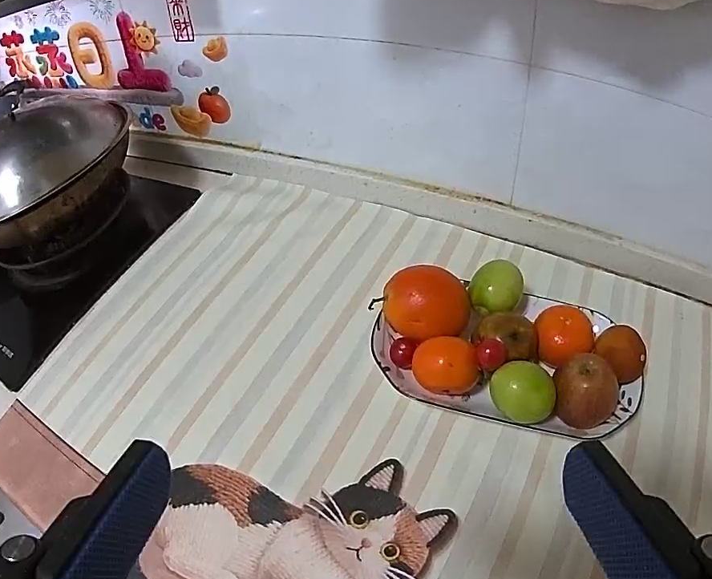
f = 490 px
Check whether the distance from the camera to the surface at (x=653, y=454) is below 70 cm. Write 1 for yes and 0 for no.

1

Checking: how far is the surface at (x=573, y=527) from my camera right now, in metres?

Its depth is about 0.356 m.

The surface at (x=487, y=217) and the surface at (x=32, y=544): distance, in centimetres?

Approximately 59.0 cm.

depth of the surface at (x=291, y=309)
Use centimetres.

Somewhere near 54.6 cm.

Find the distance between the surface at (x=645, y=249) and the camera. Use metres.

The camera is 0.519 m from the surface at (x=645, y=249).

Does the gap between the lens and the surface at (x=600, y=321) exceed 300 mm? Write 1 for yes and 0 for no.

1

